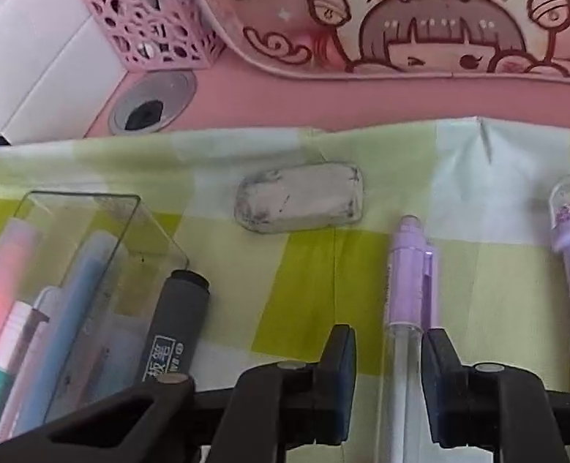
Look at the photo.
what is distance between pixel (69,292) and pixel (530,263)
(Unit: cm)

16.0 cm

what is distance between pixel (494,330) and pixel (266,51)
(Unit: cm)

16.8 cm

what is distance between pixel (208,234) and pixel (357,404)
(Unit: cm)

10.2 cm

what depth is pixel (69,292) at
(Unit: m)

0.177 m

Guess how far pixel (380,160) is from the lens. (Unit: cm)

21.0 cm

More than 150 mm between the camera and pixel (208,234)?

Yep

